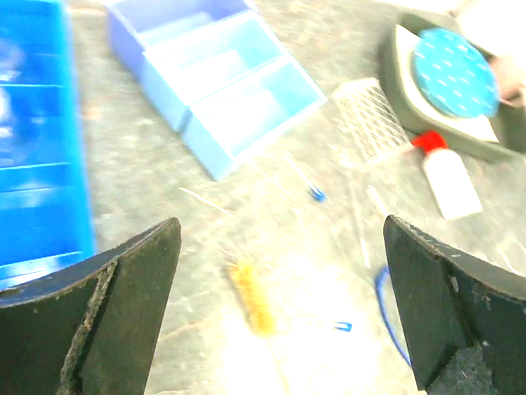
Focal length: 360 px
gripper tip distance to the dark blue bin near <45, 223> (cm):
31
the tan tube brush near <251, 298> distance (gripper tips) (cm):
27
